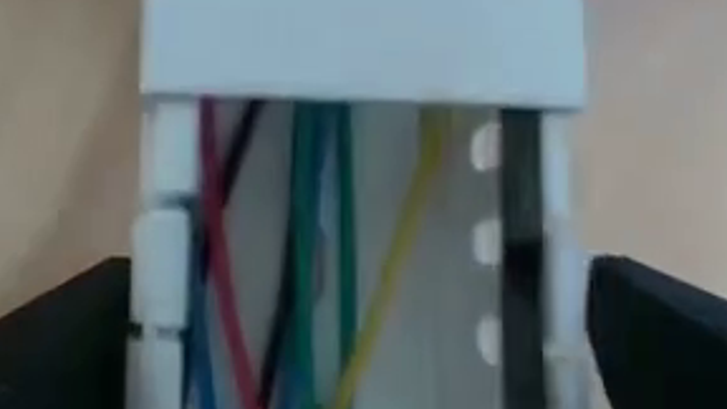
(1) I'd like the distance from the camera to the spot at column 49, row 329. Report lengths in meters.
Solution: Around 0.076 m.
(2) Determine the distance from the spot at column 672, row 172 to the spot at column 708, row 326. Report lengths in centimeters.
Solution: Around 8.4 cm.
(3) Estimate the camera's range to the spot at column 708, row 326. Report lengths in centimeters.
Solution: Maybe 8.5 cm.
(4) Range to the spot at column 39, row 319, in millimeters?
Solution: It's 78 mm away.
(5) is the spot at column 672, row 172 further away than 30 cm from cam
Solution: No
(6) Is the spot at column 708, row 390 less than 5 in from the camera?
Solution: Yes
